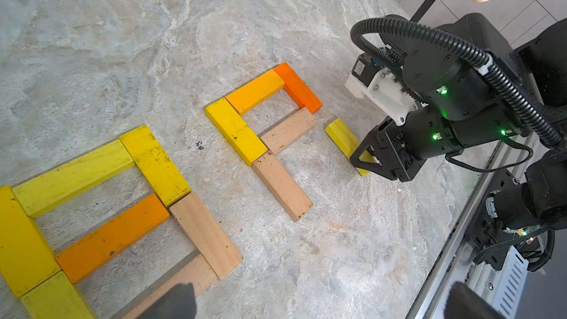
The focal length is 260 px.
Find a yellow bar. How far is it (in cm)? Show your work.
Pixel: (71, 180)
Edges: (67, 163), (81, 193)
Size in pixels = sqrt((81 - 67)^2 + (193 - 163)^2) = 33 px
Real size: about 3.2 cm
Distance = focal length * real size / size in pixels = 260 * 3.2 / 33 = 25.2 cm
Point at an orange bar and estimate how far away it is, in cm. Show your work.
Pixel: (127, 229)
Edges: (104, 225), (122, 250)
Size in pixels = sqrt((122 - 104)^2 + (250 - 225)^2) = 31 px
Real size: about 2.8 cm
Distance = focal length * real size / size in pixels = 260 * 2.8 / 31 = 23.5 cm
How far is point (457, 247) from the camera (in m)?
0.409
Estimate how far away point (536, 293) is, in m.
0.422
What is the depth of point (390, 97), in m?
0.316
